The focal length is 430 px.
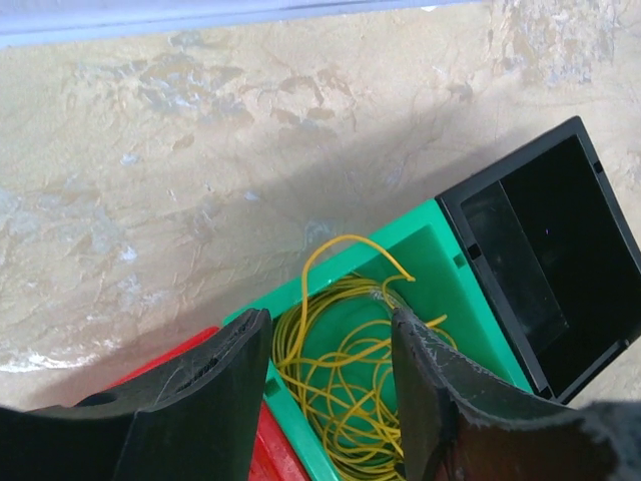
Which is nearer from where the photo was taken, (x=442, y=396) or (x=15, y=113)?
(x=442, y=396)

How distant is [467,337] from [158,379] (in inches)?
7.40

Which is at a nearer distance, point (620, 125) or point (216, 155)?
point (216, 155)

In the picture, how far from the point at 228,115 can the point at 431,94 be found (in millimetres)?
150

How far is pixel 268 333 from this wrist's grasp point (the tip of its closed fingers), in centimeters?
2.1

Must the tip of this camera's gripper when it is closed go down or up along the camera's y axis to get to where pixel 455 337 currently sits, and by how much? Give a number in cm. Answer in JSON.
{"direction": "down", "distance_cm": 3.0}

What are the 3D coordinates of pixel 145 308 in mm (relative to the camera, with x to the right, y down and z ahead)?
(-97, 38, 246)

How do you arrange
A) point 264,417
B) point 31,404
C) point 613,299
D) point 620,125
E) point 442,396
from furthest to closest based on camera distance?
point 620,125 > point 613,299 > point 31,404 > point 264,417 > point 442,396

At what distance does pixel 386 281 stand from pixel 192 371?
191 millimetres

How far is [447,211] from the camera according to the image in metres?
0.22

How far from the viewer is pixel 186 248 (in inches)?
10.07

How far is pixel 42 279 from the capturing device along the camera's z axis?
0.23 m

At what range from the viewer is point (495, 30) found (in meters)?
0.34

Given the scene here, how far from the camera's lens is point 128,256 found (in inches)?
9.70

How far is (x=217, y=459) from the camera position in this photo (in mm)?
89

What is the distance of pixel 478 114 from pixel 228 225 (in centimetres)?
21.0

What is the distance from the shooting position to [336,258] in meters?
0.20

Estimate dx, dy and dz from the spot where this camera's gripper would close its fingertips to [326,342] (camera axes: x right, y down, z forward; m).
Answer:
(0.001, 0.037, 0.120)

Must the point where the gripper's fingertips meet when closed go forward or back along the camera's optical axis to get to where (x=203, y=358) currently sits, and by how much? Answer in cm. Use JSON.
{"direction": "back", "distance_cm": 5.1}

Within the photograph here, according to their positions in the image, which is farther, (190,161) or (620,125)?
(620,125)

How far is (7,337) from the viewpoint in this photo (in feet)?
0.74

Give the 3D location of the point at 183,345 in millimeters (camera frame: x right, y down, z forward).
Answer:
(-75, 58, 242)

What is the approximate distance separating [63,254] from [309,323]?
13.9 centimetres

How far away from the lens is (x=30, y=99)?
241 mm

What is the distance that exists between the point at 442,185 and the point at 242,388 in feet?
0.80

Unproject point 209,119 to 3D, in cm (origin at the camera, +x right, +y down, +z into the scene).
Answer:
(-6.7, -7.3, 26.7)

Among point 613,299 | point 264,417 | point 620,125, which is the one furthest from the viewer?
point 620,125
